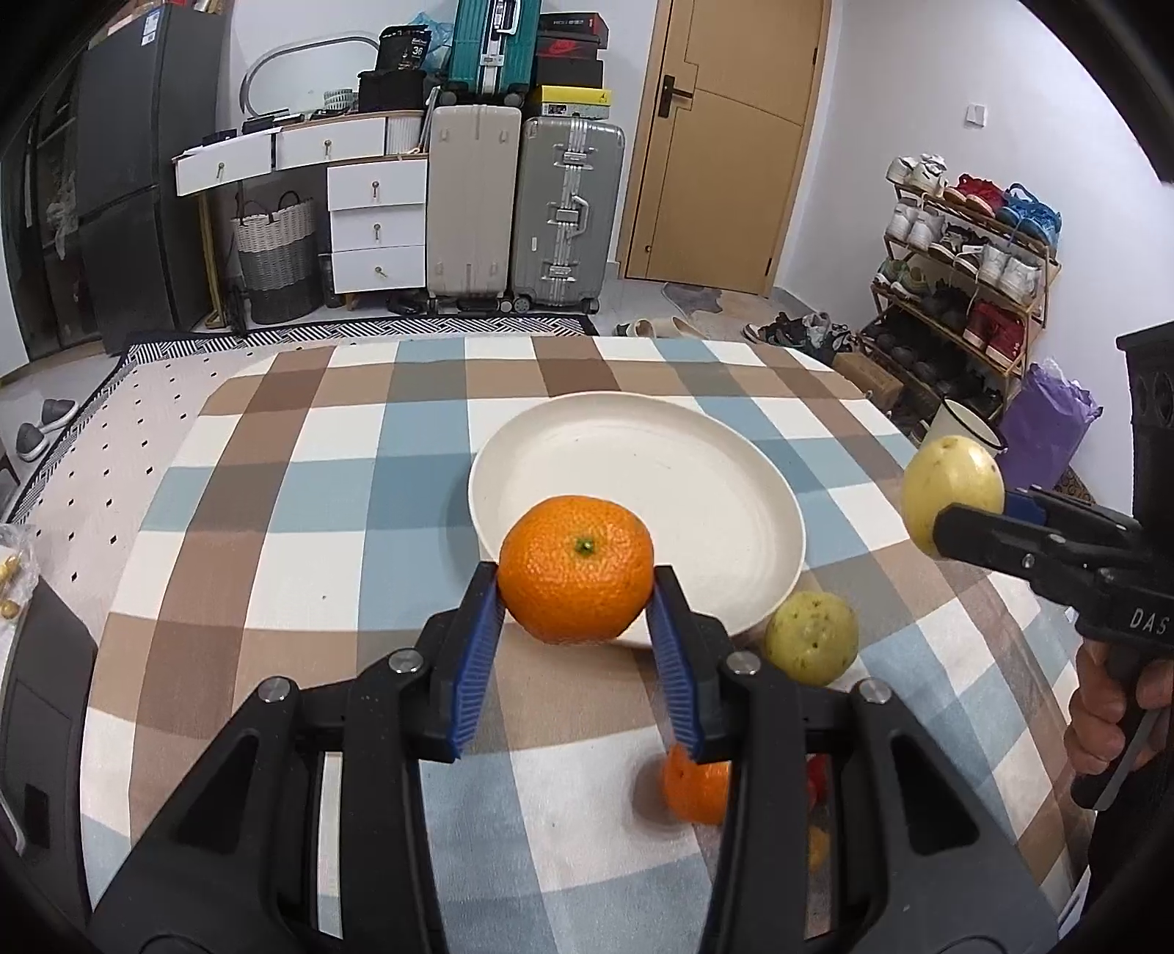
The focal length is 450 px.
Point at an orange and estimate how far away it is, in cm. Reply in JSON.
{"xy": [577, 558], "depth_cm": 10.4}
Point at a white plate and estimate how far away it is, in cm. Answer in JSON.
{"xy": [723, 518], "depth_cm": 27.6}
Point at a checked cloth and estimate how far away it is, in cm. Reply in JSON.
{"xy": [307, 528], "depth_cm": 23.1}
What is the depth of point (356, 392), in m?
0.34
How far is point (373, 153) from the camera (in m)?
1.14
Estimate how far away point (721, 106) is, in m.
1.63
